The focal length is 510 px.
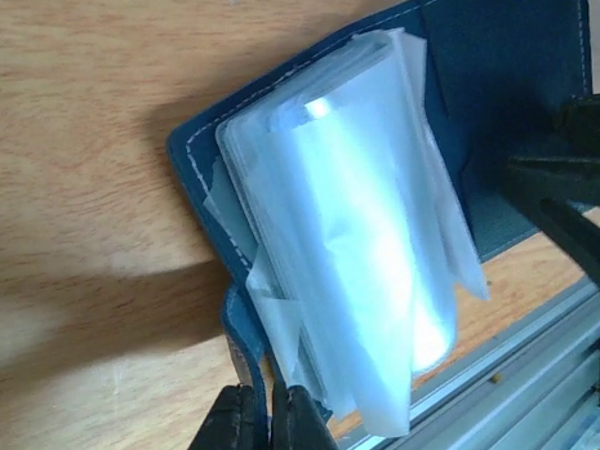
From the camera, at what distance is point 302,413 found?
7.9 centimetres

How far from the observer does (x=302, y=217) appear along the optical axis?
0.118 m

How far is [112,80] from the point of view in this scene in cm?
11.1

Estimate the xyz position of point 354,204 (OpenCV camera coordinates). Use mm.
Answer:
(13, -5, 121)

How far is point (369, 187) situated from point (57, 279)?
0.244ft

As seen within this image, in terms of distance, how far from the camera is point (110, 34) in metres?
0.110

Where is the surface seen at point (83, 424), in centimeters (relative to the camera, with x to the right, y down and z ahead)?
(-5.0, 4.6, 11.2)

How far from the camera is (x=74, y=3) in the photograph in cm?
10.4

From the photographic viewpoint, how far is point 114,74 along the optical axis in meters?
0.111

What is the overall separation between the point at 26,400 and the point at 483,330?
7.82 inches

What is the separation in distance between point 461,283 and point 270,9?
0.106m

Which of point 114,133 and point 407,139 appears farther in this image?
point 407,139

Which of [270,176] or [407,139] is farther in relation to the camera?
[407,139]

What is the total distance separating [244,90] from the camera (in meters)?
0.129

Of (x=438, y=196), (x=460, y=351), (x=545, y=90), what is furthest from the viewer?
(x=460, y=351)

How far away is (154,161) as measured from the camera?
119mm

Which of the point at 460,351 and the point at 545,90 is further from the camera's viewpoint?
the point at 460,351

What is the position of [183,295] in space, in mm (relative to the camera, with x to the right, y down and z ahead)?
(-30, 18, 128)

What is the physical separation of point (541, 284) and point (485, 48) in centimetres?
16.0

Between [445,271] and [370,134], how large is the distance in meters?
0.059

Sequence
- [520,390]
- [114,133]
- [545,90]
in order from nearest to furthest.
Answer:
[114,133] < [545,90] < [520,390]

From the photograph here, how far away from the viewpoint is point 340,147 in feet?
0.387

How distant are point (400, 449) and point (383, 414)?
9.4cm
